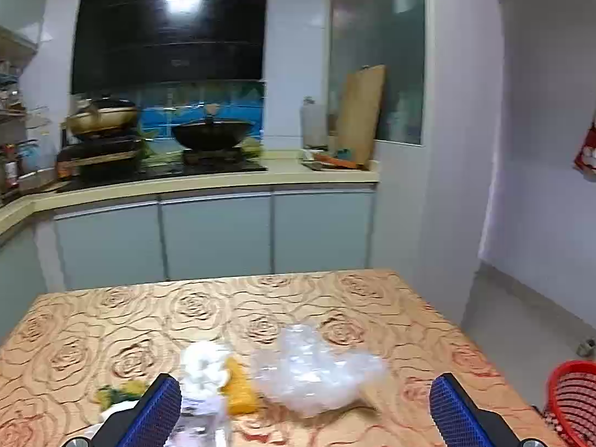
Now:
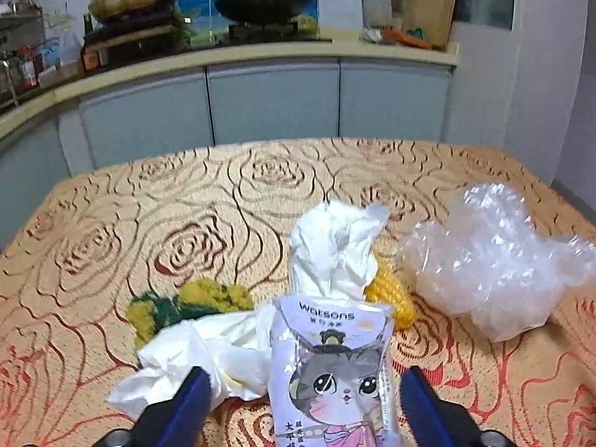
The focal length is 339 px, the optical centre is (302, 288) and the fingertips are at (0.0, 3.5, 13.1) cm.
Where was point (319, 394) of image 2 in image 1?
[178, 433]
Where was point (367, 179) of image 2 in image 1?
[257, 312]
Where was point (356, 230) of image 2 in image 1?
[213, 357]
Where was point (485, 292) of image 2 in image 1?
[289, 388]
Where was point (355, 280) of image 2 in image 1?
[213, 384]
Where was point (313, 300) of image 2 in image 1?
[188, 393]
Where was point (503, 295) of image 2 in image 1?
[302, 390]
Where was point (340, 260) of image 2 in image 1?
[203, 373]
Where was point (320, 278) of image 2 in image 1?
[194, 382]
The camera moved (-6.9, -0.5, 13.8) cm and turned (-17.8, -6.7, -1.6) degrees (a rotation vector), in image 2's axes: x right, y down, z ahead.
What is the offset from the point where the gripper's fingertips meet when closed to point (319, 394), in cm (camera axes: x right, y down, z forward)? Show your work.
Match in image 1: (178, 433)
Lens distortion: too large to triangulate
Estimated depth ≈ 10.9 cm
Right of the camera = (x - centre x) · depth / focal length = (319 - 302) · 10.9 / 339 = 0.5 cm
Down from the camera = (y - centre y) · depth / focal length = (394 - 288) · 10.9 / 339 = 3.4 cm
From the fingertips = (right, down, depth) - fingertips = (0.5, 3.4, 10.9) - (0.0, 3.5, 13.1) = (0.5, -0.1, -2.2) cm
Is that point where the fingertips would close? yes
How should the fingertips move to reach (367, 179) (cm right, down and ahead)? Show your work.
Match in image 1: (257, 312)
Lens distortion: small
Without the rotation = (257, 312) rotated by (17.8, 6.7, 1.6) degrees = (297, 204)
Parallax in x = 297 - 367 = -70 px
Pixels from centre = 297 - 302 = -5 px
Depth = (focal length · move right - pixels from centre · move ahead) / parallax = (339 · (-6.9) - (-5) · 13.8) / (-70) = (-2339.1 - (-69)) / (-70) = -2270.1 / (-70) = 32.4 cm
Right of the camera ≈ 6.5 cm
Down from the camera ≈ -11.0 cm
From the fingertips = (right, down, depth) - fingertips = (6.5, -11.0, 32.4) - (0.0, 3.5, 13.1) = (6.5, -14.5, 19.3) cm
Is that point where the fingertips would close? no
